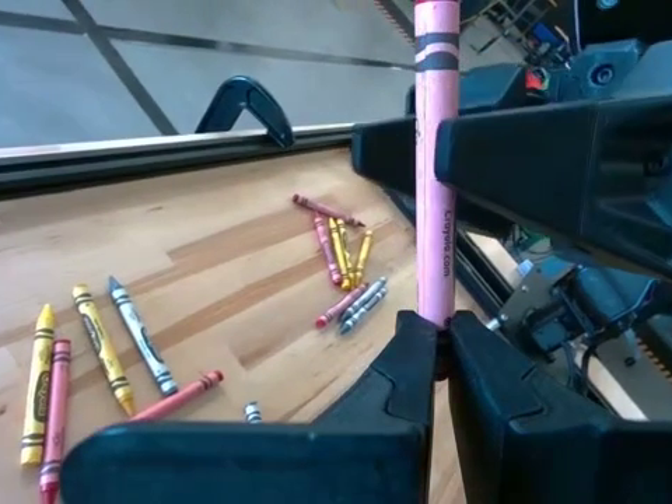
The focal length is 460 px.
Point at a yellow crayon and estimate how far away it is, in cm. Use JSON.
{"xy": [42, 342], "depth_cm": 25.9}
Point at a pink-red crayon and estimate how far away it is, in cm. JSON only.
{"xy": [167, 406], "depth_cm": 28.2}
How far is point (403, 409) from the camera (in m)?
0.061
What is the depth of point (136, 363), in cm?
29.0
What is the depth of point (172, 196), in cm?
38.8
